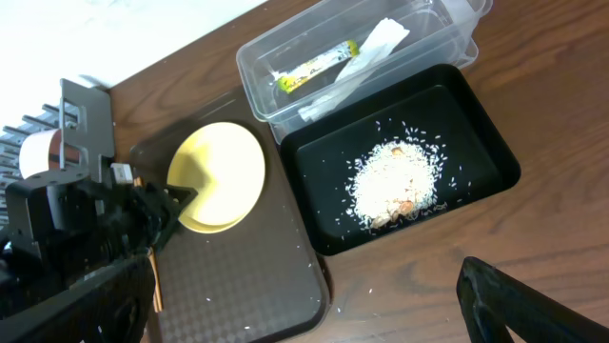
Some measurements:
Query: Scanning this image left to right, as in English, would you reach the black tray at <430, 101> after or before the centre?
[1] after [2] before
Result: [1] after
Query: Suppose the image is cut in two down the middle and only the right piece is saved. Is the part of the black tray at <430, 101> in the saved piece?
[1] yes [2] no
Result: [1] yes
